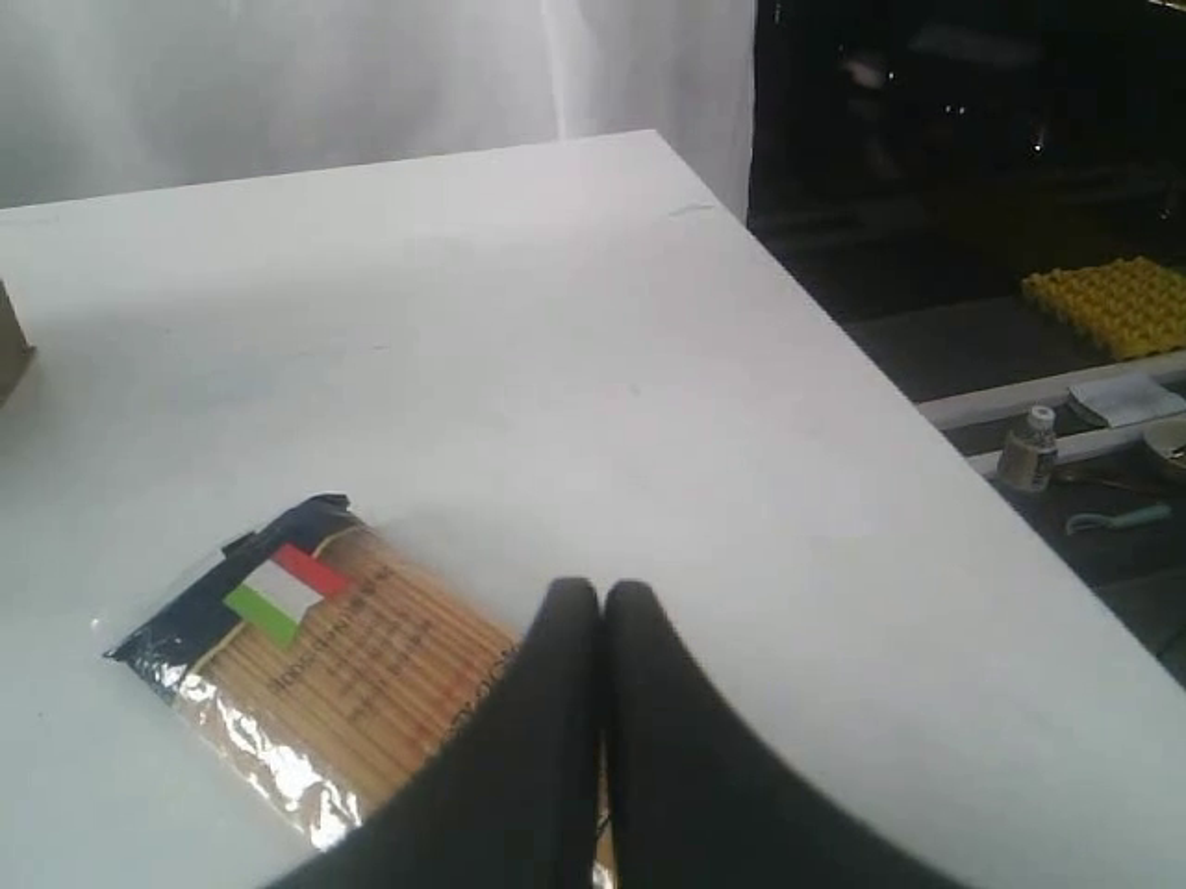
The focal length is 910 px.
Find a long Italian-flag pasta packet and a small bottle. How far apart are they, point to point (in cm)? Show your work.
Long Italian-flag pasta packet: at (327, 665), depth ≈ 29.8 cm
Small bottle: at (1031, 445), depth ≈ 101.8 cm
Difference across the image ≈ 57.4 cm
Depth difference = 101.8 − 29.8 = 72.0 cm
Total distance = √(difference across the image² + depth difference²) = √(57.4² + 72.0²) = 92.1 cm
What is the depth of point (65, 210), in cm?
63.9
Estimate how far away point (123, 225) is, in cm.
62.1
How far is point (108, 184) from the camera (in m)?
0.705
